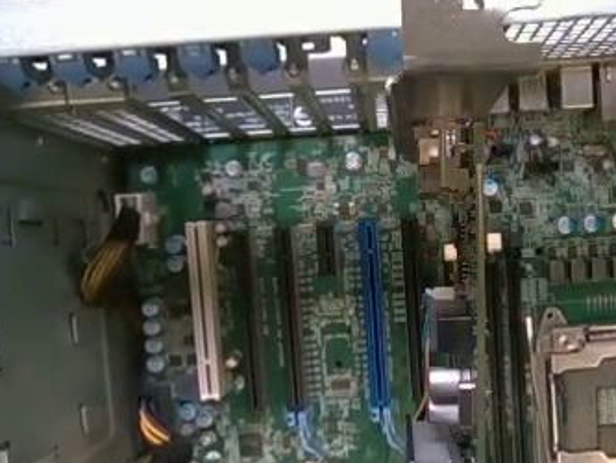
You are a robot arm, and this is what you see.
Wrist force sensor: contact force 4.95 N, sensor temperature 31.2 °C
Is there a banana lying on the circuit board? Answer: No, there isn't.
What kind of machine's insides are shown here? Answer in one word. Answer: Computer
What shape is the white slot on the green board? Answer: It is a long, narrow rectangle.
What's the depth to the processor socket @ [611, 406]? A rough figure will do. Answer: Maybe 341 mm.
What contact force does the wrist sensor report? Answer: The wrist sensor reports a contact force of 4.95 N.
